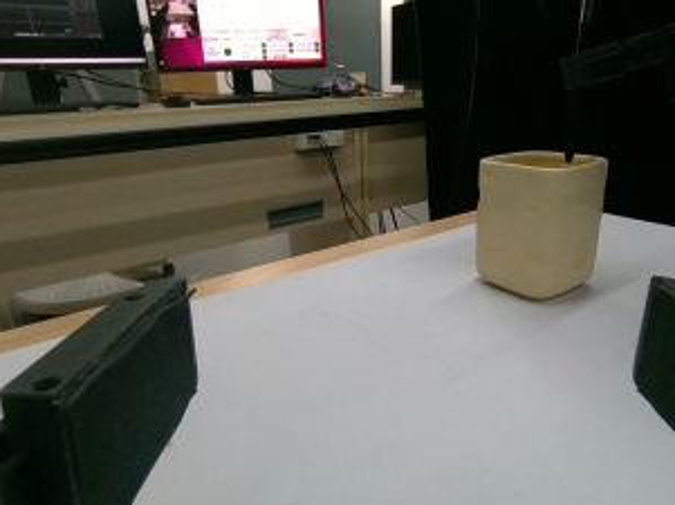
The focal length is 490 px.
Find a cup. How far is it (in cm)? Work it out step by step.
Location: (541, 191)
Edges: (476, 220), (597, 229)
Size in the image = √((597 - 476)² + (229 - 220)²) = 121 px
True size ≈ 9.6 cm
Depth = focal length · true size / size in the image = 490 · 9.6 / 121 = 38.9 cm
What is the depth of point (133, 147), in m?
1.014
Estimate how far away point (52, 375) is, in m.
0.060
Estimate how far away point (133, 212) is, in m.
1.363
